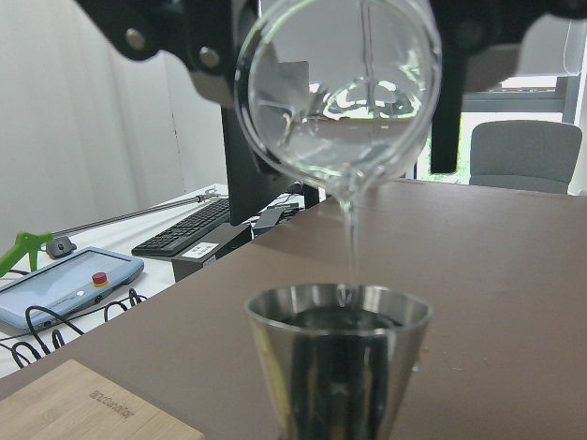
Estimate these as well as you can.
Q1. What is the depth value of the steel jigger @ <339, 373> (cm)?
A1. 9.4 cm

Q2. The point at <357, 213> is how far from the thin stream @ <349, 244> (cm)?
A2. 19.6 cm

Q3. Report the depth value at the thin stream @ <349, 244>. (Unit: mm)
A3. 857 mm

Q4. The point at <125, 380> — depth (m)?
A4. 0.536 m

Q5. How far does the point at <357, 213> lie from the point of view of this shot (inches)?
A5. 40.8 in

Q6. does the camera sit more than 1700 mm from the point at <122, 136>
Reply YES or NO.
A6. YES

